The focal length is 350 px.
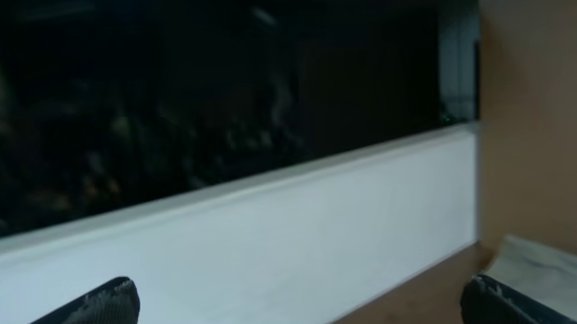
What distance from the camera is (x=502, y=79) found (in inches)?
36.36

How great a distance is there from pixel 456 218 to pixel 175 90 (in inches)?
34.59

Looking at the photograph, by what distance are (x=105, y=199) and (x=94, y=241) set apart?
108 mm

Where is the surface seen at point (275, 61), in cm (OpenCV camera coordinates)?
(-2.7, -21.8, 75.5)

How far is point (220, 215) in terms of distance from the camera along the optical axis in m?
0.63

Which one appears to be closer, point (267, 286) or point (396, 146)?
point (267, 286)

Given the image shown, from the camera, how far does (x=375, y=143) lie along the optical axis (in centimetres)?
92.3

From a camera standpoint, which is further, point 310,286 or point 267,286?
point 310,286

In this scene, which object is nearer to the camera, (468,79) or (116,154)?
(116,154)

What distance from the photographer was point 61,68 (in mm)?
567

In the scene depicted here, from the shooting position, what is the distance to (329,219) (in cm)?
76.5

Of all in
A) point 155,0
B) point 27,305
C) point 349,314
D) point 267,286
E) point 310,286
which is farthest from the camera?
point 349,314

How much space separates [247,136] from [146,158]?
0.20 m

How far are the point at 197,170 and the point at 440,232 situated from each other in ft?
2.39

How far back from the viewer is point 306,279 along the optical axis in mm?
747

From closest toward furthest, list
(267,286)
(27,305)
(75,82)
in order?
1. (27,305)
2. (75,82)
3. (267,286)

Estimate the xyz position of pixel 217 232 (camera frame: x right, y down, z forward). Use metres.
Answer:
(-0.128, 0.127, 0.625)

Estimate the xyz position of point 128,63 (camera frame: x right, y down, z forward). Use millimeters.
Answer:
(-280, -172, 616)

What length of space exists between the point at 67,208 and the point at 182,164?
201mm

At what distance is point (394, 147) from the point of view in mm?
869

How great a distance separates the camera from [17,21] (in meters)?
0.53

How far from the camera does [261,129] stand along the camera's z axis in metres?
0.75

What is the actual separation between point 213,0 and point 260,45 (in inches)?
4.87
